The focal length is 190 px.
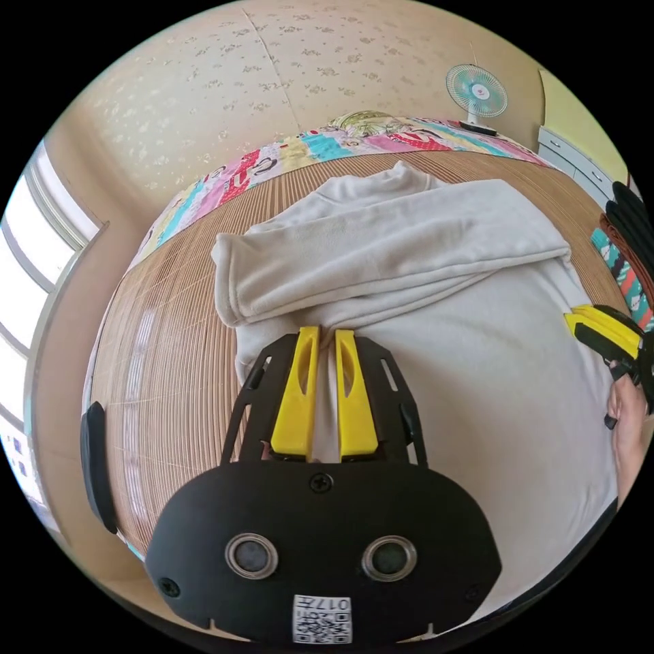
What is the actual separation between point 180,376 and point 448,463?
33.4 cm

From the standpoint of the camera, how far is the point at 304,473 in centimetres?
4.9

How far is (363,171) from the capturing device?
1.174ft

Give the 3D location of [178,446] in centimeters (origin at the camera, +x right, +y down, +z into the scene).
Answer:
(-20.1, 15.1, 18.0)

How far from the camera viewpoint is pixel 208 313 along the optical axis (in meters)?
0.26

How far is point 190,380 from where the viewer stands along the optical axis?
0.712 ft

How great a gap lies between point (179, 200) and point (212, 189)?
1.477 ft

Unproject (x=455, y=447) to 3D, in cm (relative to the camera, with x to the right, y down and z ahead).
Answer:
(10.3, 9.5, 12.1)

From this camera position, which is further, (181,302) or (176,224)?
(176,224)

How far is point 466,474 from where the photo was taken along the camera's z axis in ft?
0.36

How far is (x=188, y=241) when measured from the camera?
0.42 m

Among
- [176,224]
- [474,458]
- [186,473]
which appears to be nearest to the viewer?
[474,458]

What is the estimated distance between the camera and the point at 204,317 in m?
0.26

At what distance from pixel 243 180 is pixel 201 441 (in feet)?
2.59

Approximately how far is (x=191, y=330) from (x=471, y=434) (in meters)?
0.37

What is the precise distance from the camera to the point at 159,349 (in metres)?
0.27

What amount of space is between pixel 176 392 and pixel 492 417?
374mm

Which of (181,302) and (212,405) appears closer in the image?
(212,405)

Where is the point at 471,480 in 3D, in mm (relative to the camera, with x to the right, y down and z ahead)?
(118, 124, 105)

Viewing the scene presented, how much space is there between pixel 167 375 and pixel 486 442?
40.8cm

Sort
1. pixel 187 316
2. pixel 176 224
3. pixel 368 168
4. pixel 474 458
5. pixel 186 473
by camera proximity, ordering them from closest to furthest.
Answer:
pixel 474 458
pixel 186 473
pixel 187 316
pixel 368 168
pixel 176 224

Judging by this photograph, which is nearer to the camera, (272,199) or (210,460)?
(210,460)

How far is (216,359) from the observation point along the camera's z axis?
0.22 meters
